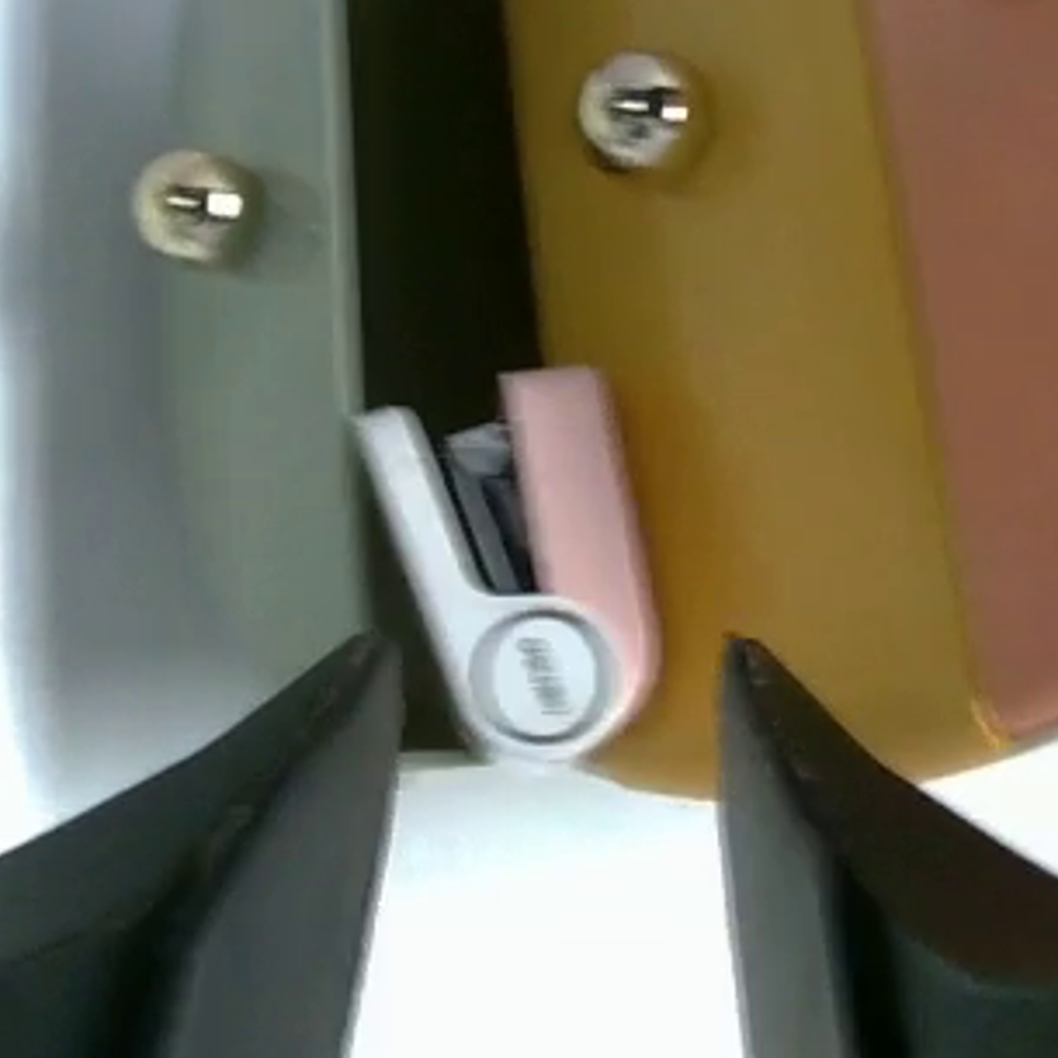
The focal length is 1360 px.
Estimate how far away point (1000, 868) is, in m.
0.086
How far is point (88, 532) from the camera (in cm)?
28.9
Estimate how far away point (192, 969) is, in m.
0.075
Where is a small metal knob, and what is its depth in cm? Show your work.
Position in the image: (199, 206)
Endpoints: (136, 188), (254, 227)
Size in the image = sqrt((254 - 136)^2 + (227 - 188)^2) = 124 px
Actual size: about 2.3 cm
Depth = focal length * actual size / size in the image = 1360 * 2.3 / 124 = 25.2 cm
